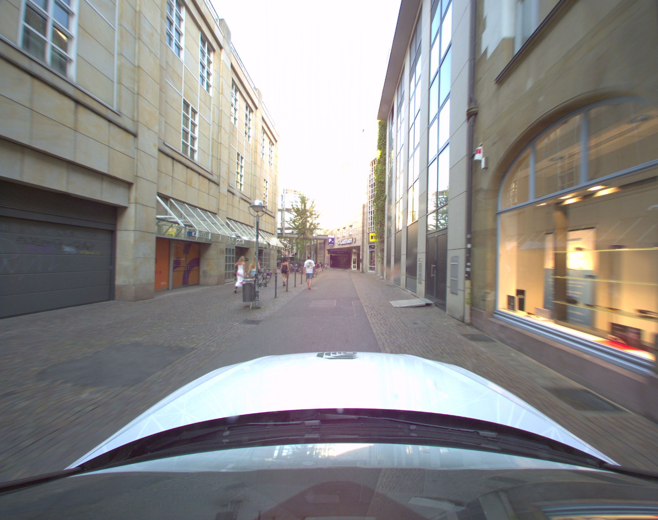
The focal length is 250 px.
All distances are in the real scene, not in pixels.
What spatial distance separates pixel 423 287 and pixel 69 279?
10933 millimetres

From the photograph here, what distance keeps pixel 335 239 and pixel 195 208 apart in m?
27.9

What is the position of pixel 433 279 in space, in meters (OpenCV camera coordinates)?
(3.27, 0.66, 8.06)

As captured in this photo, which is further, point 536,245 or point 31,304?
point 31,304

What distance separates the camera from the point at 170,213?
33.1 ft

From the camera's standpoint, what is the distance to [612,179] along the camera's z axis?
2.97m

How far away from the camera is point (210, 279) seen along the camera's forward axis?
13.4 metres

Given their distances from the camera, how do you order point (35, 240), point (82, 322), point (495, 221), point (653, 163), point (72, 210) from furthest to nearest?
point (72, 210) > point (35, 240) > point (82, 322) > point (495, 221) > point (653, 163)

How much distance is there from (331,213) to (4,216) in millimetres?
36562

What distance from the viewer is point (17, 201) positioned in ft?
18.8

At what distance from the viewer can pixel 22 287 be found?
19.4 ft

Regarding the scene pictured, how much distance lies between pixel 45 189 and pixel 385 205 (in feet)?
57.2

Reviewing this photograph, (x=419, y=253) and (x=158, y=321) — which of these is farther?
(x=419, y=253)

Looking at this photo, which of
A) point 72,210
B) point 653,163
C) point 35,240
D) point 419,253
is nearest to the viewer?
point 653,163

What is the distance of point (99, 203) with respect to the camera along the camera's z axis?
24.8 ft

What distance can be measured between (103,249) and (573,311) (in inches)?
479

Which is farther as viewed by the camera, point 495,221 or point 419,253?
point 419,253

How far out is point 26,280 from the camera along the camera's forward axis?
19.8 feet

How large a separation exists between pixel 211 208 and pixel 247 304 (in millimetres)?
6812

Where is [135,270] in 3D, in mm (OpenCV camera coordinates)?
(-6592, 398, 8198)

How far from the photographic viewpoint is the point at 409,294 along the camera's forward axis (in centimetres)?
1041

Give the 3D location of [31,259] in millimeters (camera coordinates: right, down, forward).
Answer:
(-7485, 32, 6106)

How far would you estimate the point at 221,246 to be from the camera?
1372cm
